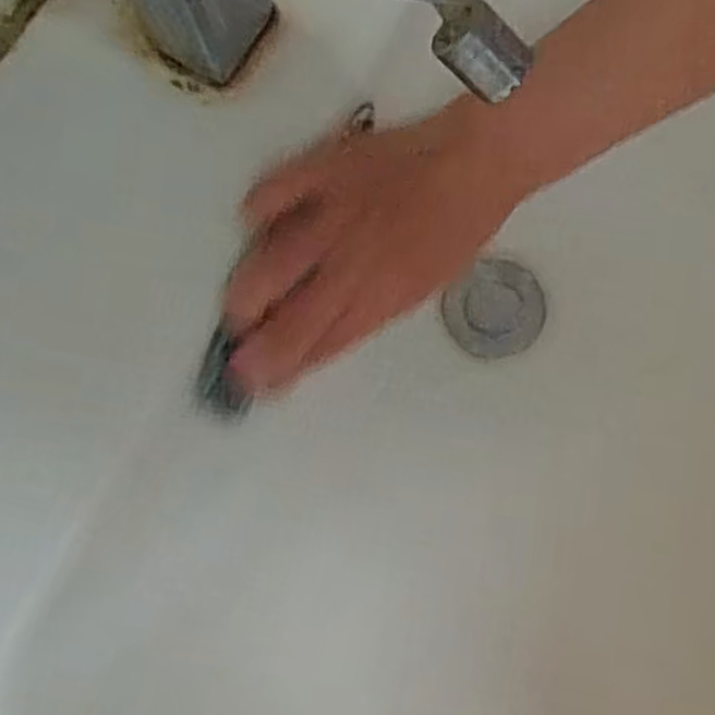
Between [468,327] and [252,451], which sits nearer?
[252,451]

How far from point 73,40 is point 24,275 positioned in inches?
4.05

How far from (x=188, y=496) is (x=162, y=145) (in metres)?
0.166

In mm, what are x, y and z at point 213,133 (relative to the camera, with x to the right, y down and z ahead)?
(-64, -100, 379)

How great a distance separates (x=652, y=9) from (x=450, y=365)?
0.780 feet

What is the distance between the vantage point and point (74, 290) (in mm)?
389

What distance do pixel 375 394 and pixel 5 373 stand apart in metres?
0.188

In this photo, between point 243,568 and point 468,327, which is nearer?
point 243,568

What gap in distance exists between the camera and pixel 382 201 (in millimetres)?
319

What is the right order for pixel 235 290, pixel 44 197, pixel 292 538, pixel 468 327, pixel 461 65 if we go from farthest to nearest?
pixel 468 327 → pixel 292 538 → pixel 44 197 → pixel 235 290 → pixel 461 65

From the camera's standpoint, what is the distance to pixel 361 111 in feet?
1.204

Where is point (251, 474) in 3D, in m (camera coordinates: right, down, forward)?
(-0.053, 0.058, 0.437)

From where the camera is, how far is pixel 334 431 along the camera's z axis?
1.521 ft

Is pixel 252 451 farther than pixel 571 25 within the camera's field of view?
Yes

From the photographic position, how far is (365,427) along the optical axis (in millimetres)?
470

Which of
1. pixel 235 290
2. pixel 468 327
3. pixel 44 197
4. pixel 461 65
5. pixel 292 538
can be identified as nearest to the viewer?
pixel 461 65

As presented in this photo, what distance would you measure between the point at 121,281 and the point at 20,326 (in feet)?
0.152

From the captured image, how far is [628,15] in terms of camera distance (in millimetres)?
309

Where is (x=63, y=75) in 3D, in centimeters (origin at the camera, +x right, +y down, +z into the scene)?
(-12.2, -11.8, 35.7)

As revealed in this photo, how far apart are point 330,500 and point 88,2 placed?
0.262 meters

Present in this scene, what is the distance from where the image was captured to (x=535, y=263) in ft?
1.660

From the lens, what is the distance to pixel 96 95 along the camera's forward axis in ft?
1.191

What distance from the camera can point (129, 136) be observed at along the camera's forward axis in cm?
37.4
